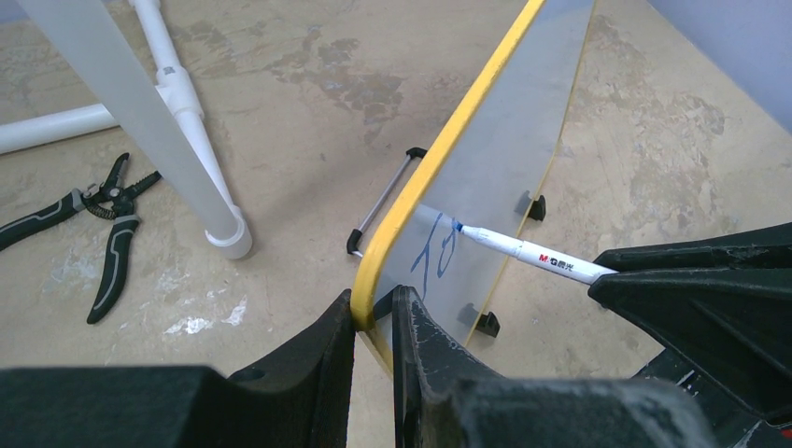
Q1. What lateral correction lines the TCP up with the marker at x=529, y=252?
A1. right: 6.6 cm

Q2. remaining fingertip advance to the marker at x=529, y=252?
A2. about 3.4 cm

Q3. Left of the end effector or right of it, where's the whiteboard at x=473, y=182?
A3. right

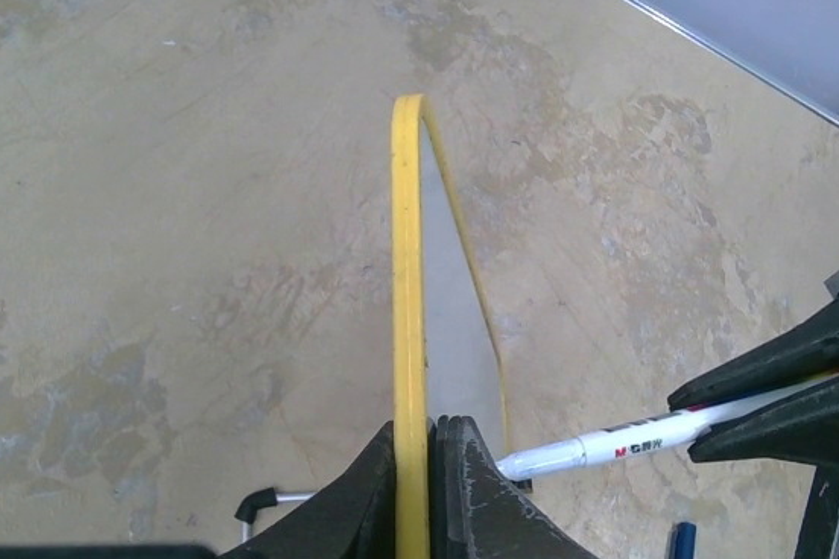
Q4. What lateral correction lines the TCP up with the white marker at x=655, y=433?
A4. right: 6.4 cm

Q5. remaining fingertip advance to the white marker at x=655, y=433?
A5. about 2.2 cm

